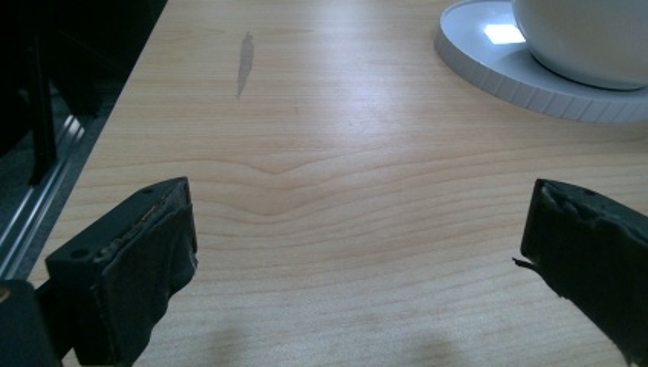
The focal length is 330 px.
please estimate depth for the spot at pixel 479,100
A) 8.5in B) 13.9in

A

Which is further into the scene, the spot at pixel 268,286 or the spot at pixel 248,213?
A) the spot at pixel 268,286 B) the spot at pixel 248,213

B

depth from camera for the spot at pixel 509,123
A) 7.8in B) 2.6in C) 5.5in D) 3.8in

A

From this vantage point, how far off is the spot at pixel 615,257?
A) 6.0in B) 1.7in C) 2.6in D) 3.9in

C

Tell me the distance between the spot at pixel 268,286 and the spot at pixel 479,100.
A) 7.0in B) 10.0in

A

